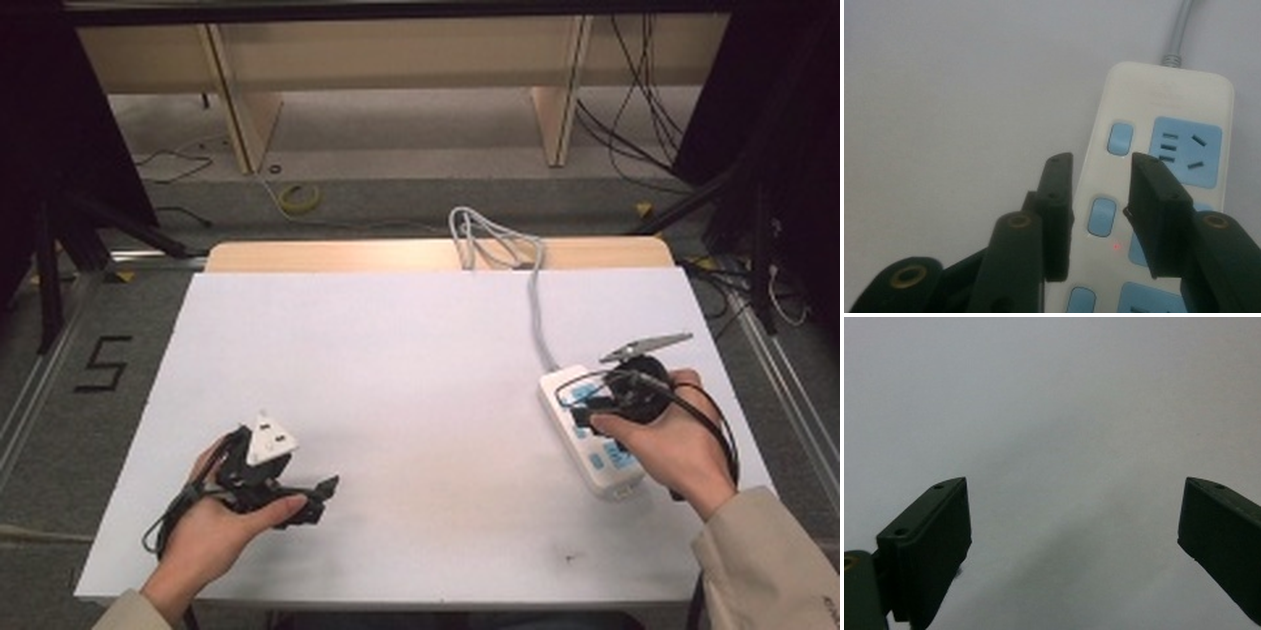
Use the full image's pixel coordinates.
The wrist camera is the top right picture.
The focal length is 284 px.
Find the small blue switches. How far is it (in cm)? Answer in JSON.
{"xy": [1101, 217], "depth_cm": 13.8}
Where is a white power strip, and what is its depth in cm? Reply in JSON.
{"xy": [1165, 103], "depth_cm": 15.6}
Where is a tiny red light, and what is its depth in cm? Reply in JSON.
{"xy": [1117, 248], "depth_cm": 13.3}
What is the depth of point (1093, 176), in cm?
14.7
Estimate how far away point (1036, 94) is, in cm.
20.1
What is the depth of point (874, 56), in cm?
22.8
